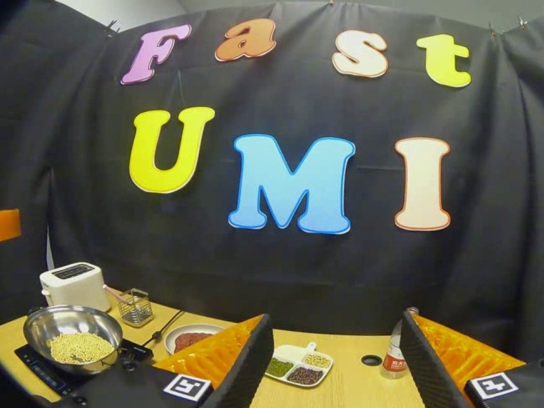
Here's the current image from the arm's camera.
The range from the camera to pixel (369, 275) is 69.4 centimeters.
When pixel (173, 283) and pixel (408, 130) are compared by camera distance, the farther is pixel (173, 283).
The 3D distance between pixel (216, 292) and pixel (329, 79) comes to 81.5 centimeters.
